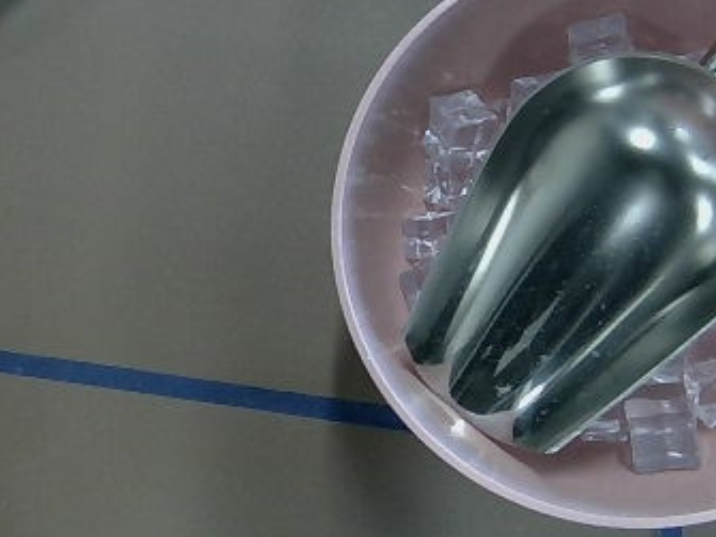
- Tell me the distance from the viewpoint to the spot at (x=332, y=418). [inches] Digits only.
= 16.9
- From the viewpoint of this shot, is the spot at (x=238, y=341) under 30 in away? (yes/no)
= yes
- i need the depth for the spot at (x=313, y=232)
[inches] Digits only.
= 17.3
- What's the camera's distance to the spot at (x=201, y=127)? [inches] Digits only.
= 17.7
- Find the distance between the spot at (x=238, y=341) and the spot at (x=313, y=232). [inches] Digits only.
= 2.3
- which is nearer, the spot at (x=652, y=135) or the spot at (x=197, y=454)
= spot at (x=652, y=135)
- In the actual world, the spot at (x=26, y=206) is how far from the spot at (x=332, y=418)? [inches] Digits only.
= 6.7
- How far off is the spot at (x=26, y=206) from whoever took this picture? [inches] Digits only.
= 17.8
